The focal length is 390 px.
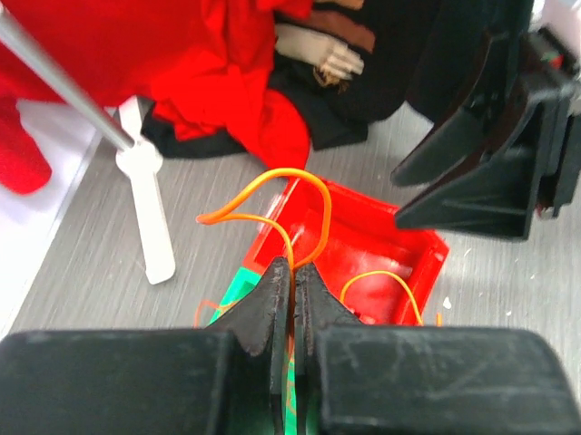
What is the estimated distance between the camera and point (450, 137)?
26.8 cm

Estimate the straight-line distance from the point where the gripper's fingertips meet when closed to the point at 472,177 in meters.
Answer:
0.134

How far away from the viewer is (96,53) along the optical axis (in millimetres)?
440

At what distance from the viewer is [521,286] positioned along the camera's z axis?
0.417 m

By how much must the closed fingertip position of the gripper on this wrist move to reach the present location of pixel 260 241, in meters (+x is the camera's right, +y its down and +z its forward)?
(-0.030, 0.006, 0.250)

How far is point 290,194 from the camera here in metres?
0.416

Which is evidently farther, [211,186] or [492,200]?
[211,186]

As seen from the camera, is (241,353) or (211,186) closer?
(241,353)

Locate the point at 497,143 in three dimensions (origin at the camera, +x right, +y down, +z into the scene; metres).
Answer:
(0.109, -0.039, 0.204)

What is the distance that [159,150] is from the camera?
21.61 inches

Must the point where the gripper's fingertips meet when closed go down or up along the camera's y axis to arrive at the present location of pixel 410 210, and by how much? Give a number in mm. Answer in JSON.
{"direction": "up", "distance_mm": 23}

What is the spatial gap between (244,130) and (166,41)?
0.138 meters

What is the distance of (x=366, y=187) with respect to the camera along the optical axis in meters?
0.491

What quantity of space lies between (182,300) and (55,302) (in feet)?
0.564

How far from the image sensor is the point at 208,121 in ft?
1.736

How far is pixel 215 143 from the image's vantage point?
54.2cm

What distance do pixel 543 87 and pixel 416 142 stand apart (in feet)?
1.088

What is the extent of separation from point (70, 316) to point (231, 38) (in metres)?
0.400

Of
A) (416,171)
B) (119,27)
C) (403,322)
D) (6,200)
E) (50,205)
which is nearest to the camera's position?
(416,171)

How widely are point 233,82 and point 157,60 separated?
0.099 m

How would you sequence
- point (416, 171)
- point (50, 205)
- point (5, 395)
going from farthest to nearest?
point (50, 205) → point (416, 171) → point (5, 395)

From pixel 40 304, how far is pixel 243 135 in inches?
13.34

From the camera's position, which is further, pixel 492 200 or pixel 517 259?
pixel 517 259

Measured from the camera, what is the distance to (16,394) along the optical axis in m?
0.031

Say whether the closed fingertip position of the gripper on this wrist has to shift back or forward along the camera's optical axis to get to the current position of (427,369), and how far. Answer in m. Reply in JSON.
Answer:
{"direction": "back", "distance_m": 0.117}

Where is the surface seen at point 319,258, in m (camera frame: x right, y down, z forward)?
(0.034, 0.049, 0.464)

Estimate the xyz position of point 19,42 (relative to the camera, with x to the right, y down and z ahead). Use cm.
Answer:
(-23.8, -15.5, 34.6)
